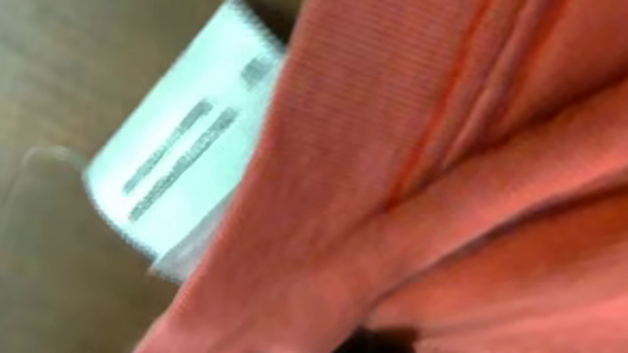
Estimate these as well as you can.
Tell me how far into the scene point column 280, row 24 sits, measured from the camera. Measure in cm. Approximately 7.4 cm
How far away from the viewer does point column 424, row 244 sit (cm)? Approximately 8.5 cm
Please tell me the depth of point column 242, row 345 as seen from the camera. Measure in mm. Approximately 102 mm
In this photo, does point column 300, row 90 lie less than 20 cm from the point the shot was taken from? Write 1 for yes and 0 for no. 1
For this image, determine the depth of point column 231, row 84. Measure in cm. Approximately 7.9 cm
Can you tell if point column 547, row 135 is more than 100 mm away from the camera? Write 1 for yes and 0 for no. 0
